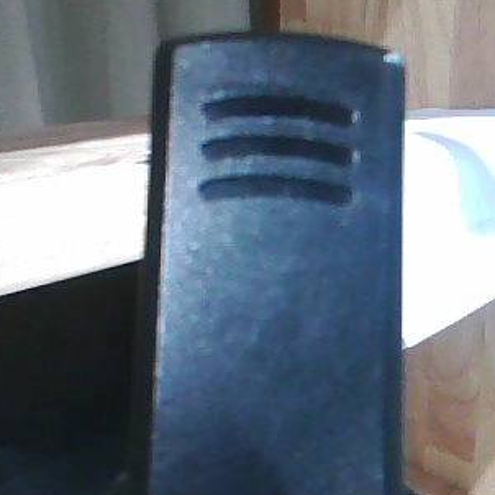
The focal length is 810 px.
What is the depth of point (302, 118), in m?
0.09
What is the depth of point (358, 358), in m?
0.09
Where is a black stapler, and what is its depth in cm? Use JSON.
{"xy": [269, 294], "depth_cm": 9.1}
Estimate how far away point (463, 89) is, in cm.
65.4
